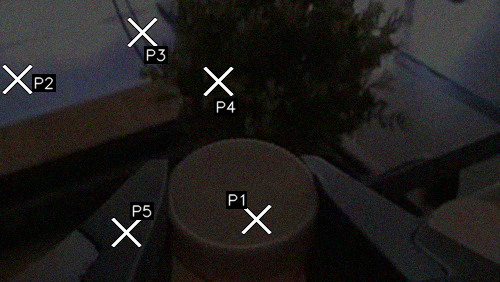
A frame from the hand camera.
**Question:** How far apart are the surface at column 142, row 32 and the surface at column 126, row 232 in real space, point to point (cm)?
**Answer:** 263.9

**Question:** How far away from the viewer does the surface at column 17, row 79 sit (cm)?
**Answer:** 230.1

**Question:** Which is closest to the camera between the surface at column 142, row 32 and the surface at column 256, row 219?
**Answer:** surface at column 256, row 219

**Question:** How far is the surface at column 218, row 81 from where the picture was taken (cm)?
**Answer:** 34.4

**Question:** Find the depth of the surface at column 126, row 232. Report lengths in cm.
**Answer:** 7.3

